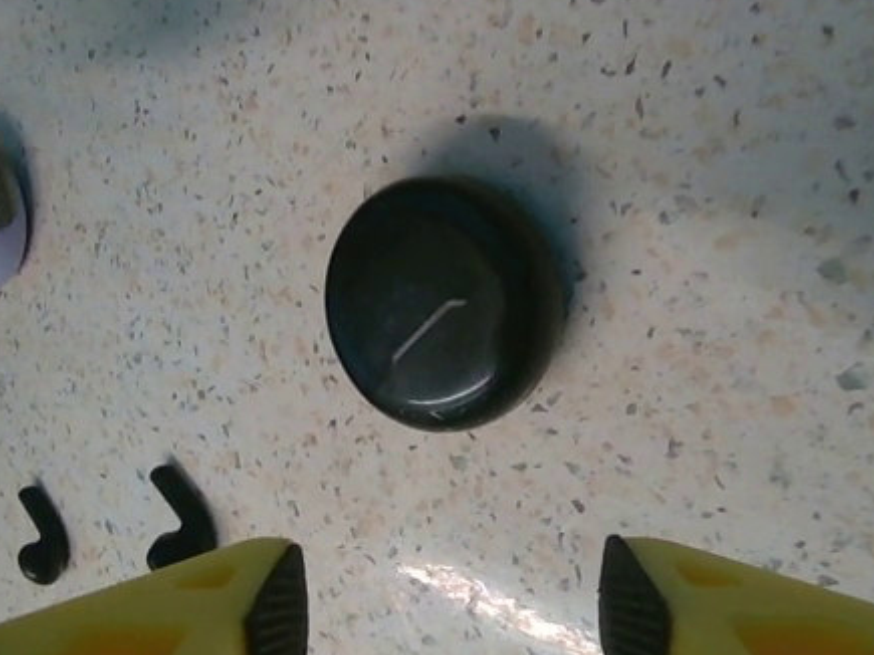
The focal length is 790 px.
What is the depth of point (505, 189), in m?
0.154
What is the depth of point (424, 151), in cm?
16.4
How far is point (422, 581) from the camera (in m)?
0.174
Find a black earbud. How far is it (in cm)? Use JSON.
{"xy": [43, 561], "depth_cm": 25.3}
